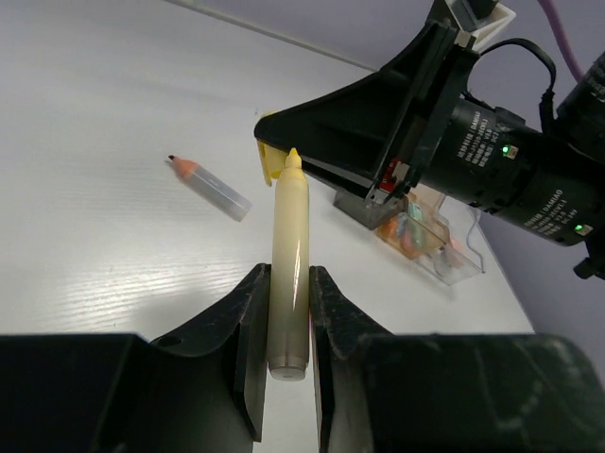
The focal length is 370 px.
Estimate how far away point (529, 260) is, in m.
0.720
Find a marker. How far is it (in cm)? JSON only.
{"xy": [288, 217], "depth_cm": 14.1}
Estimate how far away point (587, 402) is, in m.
0.031
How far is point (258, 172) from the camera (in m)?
0.464
